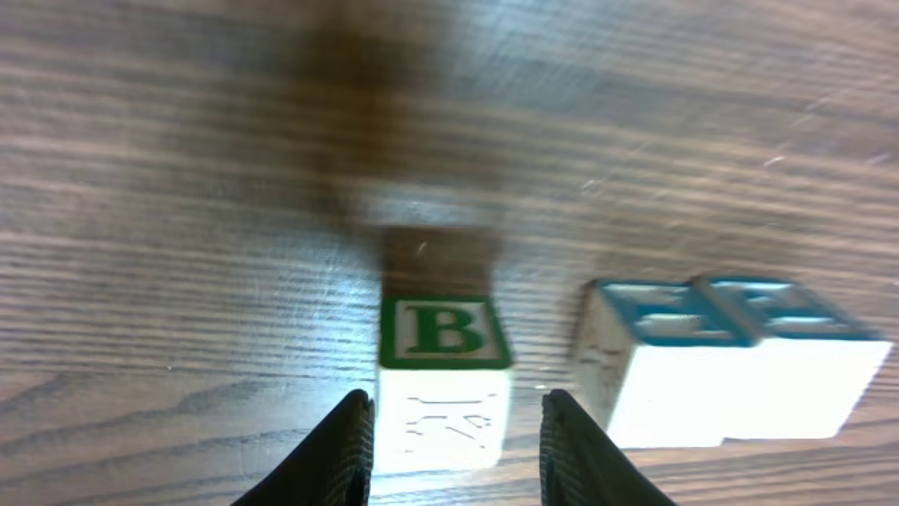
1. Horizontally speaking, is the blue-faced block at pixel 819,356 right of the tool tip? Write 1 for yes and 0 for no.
1
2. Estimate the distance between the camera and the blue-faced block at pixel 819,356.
10 centimetres
